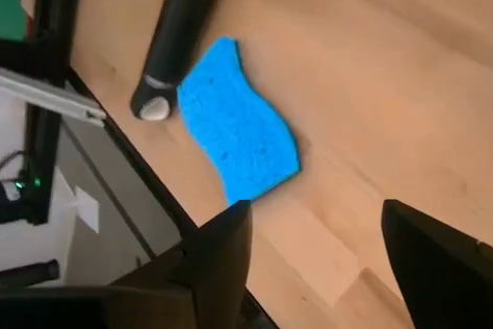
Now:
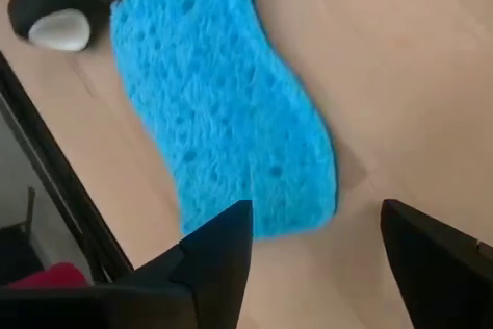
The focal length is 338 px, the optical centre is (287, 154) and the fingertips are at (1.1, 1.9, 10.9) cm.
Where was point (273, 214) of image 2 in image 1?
[266, 173]
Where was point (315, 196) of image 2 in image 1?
[285, 159]
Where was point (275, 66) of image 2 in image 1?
[256, 99]
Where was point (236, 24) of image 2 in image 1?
[236, 83]
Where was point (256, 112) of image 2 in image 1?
[250, 124]
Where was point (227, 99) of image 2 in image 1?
[238, 121]
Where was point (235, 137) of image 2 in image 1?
[243, 140]
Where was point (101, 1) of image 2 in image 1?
[172, 90]
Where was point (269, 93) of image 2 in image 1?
[254, 112]
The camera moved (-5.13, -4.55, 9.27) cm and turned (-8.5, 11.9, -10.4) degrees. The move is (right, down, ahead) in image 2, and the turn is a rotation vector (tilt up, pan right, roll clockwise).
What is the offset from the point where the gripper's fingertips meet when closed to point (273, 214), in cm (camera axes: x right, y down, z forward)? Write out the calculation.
Match in image 1: (266, 173)
Lens distortion: small
Corrected for the turn = (266, 173) rotated by (8.5, -11.9, 10.4) degrees = (195, 112)
Shift in y = 112 − 214 = -102 px
Pixels from centre = 112 − 154 = -42 px
Depth = (focal length × move down − pixels from centre × move ahead) ÷ shift = (338 × (-4.55) − (-42) × 9.27) ÷ (-102) = (-1537.9 − (-389.34)) ÷ (-102) = -1148.56 ÷ (-102) = 11.3 cm
Right of the camera = (x − centre x) × depth ÷ focal length = (273 − 287) × 11.3 ÷ 338 = -0.5 cm
Down from the camera = (y − centre y) × depth ÷ focal length = (214 − 154) × 11.3 ÷ 338 = 2.0 cm
Offset = (right, down, depth) − fingertips = (-0.5, 2.0, 11.3) − (1.1, 1.9, 10.9) = (-1.6, 0.1, 0.4) cm
If I closed now, would that point be between the fingertips? yes
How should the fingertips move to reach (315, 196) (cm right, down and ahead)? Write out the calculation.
Match in image 1: (285, 159)
Lens distortion: small
Corrected for the turn = (285, 159) rotated by (8.5, -11.9, 10.4) degrees = (217, 101)
Shift in x = 217 − 315 = -98 px
Pixels from centre = 217 − 287 = -70 px
Depth = (focal length × move right − pixels from centre × move ahead) ÷ shift = (338 × (-5.13) − (-70) × 9.27) ÷ (-98) = (-1733.94 − (-648.9)) ÷ (-98) = -1085.04 ÷ (-98) = 11.1 cm
Right of the camera = (x − centre x) × depth ÷ focal length = (315 − 287) × 11.1 ÷ 338 = 0.9 cm
Down from the camera = (y − centre y) × depth ÷ focal length = (196 − 154) × 11.1 ÷ 338 = 1.4 cm
Offset = (right, down, depth) − fingertips = (0.9, 1.4, 11.1) − (1.1, 1.9, 10.9) = (-0.2, -0.5, 0.2) cm
If I closed now, would that point be between the fingertips? yes
